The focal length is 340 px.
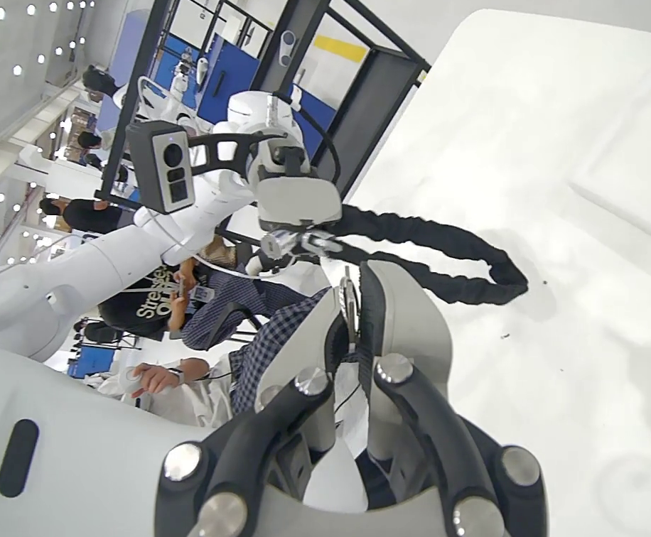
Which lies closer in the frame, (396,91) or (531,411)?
(531,411)

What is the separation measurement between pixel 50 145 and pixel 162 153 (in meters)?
6.35

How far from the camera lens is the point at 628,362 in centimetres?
30.0

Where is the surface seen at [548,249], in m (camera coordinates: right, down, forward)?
(0.279, -0.025, 0.398)

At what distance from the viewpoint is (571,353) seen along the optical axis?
34.8 centimetres

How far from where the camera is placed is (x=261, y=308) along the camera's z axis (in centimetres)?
141.3

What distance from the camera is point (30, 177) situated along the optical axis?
15.910ft

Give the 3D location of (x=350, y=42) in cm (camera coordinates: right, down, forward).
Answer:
(15.7, -150.4, 228.8)

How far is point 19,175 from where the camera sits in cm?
477.3

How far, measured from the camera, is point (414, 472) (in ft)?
0.24

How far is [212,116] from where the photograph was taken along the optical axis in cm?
190.9

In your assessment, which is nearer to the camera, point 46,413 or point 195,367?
point 46,413

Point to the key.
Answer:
[349, 297]

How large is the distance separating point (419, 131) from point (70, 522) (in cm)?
73.8

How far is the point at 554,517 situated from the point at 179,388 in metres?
1.01

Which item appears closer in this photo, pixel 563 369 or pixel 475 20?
pixel 563 369

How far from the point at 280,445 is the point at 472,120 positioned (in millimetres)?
611

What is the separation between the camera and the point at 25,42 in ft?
15.34
